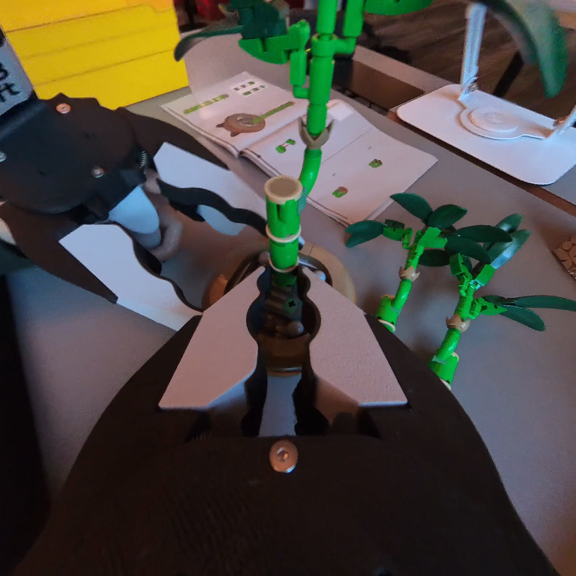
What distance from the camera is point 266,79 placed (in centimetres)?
43.2

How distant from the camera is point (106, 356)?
0.19 m

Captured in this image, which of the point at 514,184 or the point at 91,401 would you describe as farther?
the point at 514,184

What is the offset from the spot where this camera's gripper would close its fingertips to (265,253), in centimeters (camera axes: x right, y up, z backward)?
(-1.5, 1.1, -1.7)

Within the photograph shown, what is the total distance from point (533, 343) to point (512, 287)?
5.2cm

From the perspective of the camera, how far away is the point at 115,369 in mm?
182

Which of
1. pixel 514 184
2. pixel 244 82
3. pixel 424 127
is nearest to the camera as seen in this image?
pixel 514 184

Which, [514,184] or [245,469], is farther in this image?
[514,184]

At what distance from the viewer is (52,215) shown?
0.395 feet

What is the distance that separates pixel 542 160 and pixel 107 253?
468mm

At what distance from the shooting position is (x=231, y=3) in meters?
0.07

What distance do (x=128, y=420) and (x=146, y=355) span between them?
0.15 metres

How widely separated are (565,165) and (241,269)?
1.370ft

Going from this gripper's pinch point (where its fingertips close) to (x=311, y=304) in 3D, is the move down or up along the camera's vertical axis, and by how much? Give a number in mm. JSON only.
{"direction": "down", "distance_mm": 20}

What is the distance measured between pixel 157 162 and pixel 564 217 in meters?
0.39

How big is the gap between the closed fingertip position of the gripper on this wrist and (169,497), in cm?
12.2

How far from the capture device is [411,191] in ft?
0.92

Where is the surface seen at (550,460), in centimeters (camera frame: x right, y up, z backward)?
(16.6, -10.9, -15.3)

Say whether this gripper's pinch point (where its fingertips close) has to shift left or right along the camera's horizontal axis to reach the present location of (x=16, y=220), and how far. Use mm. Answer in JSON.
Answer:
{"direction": "left", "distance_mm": 130}

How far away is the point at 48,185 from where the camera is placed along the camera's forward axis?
12.0cm

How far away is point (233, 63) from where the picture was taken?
46.8 cm

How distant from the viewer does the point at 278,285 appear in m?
0.15

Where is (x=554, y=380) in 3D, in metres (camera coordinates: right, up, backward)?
(0.195, -0.068, -0.176)

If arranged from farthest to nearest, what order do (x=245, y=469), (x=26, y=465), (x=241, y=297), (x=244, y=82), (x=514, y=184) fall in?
(x=244, y=82) → (x=514, y=184) → (x=26, y=465) → (x=241, y=297) → (x=245, y=469)

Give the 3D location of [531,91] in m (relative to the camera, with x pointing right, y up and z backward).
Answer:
(1.909, 1.536, -1.893)

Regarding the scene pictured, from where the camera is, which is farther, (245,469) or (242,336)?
(242,336)

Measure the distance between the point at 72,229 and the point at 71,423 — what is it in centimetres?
13.4
